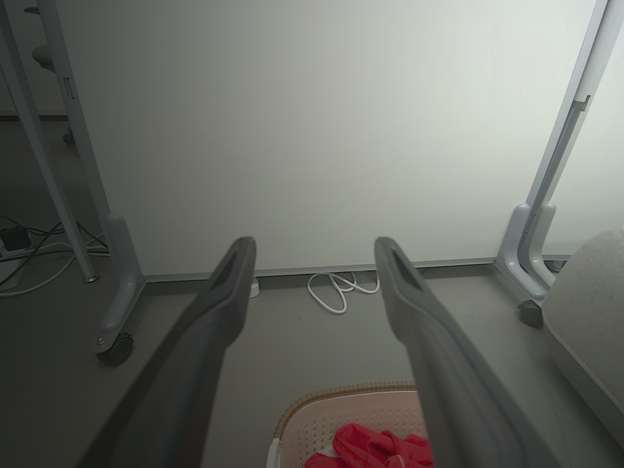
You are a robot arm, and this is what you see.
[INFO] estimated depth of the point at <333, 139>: 25 inches
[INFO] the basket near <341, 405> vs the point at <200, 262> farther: the point at <200, 262>
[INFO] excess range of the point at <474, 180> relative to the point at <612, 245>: 9 inches
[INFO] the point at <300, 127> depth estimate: 25 inches
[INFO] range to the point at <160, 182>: 26 inches
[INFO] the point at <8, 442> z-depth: 21 inches
